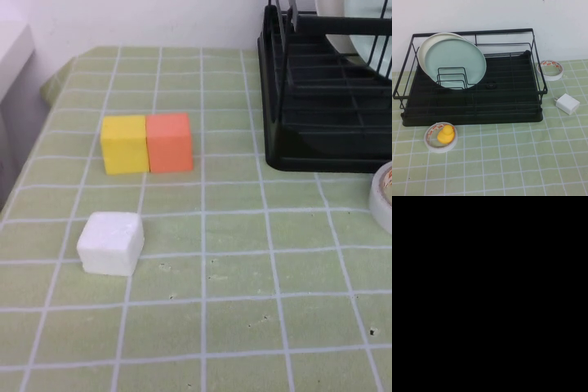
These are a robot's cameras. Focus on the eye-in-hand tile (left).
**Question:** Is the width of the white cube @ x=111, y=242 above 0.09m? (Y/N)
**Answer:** N

